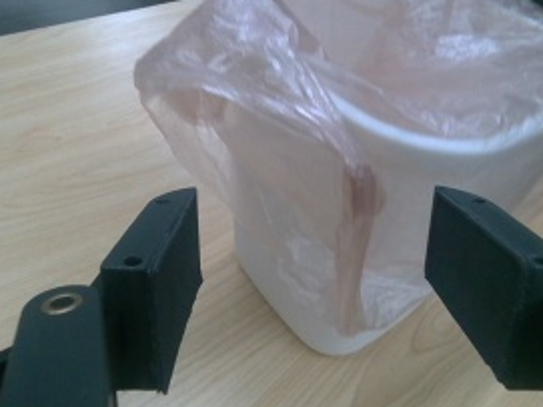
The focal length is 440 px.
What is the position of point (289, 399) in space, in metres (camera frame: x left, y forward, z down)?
(-0.009, 0.220, 0.099)

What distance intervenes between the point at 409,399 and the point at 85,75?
1.212 feet

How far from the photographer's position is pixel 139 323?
0.232 feet

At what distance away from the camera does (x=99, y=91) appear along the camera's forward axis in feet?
1.25

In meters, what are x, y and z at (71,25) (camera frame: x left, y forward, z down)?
(0.216, 0.458, -0.192)

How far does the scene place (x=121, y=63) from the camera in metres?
0.42

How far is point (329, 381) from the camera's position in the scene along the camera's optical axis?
22.9 centimetres

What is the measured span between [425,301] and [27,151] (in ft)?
0.98

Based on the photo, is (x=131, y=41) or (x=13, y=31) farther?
(x=13, y=31)

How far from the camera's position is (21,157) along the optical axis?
1.029 ft

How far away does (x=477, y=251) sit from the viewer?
82 mm

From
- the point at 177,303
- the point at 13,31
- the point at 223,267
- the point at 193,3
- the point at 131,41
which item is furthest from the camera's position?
the point at 13,31

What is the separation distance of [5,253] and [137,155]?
114 mm

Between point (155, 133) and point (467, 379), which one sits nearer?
point (467, 379)

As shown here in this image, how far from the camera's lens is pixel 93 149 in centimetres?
32.9

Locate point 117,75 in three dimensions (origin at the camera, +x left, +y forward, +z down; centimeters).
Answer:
(14.4, 40.1, -12.0)

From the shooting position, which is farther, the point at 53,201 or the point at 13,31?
the point at 13,31

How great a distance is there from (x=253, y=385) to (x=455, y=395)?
0.351 feet

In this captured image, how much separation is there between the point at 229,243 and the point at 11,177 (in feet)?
0.53

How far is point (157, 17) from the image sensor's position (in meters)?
0.49

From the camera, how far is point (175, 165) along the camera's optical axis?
32.6 cm

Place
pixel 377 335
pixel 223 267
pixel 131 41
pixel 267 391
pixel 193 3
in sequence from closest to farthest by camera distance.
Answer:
pixel 267 391, pixel 377 335, pixel 223 267, pixel 131 41, pixel 193 3

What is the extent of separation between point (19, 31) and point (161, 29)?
4.620ft
